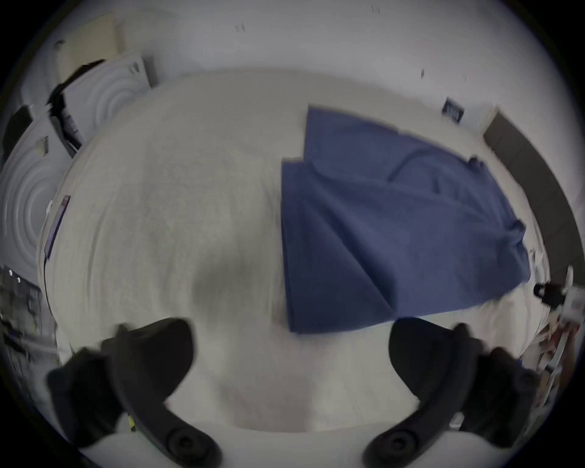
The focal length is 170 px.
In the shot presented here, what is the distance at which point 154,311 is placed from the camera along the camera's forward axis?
12.0cm

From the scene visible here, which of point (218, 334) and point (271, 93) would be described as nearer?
point (218, 334)

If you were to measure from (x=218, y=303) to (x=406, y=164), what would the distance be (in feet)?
0.884

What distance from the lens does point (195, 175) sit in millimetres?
172

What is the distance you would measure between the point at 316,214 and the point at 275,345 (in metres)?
0.117

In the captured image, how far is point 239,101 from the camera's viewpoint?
23.5 centimetres

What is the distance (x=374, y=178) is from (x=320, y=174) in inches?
2.42

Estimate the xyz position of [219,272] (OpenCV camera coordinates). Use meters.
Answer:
(-0.062, 0.032, 0.136)

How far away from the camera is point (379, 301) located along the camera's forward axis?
128mm

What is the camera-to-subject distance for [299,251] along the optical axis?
14.6 cm

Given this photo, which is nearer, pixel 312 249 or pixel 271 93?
pixel 312 249

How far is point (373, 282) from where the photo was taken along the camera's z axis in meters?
0.137

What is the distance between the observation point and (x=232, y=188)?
165 millimetres

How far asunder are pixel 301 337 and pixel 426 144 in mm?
342

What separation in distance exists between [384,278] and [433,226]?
0.096 m

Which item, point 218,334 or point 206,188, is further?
point 206,188

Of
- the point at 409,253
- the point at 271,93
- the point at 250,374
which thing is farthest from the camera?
the point at 271,93

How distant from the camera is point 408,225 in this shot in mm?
158

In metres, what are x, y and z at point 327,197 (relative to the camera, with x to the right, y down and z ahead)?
(0.033, -0.035, 0.161)

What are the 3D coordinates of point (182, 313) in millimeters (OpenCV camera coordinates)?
(-97, 70, 122)

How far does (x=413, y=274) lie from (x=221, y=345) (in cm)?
18.8

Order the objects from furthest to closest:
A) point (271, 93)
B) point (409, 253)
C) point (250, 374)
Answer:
point (271, 93) > point (409, 253) > point (250, 374)

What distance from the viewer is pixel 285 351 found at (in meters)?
0.116
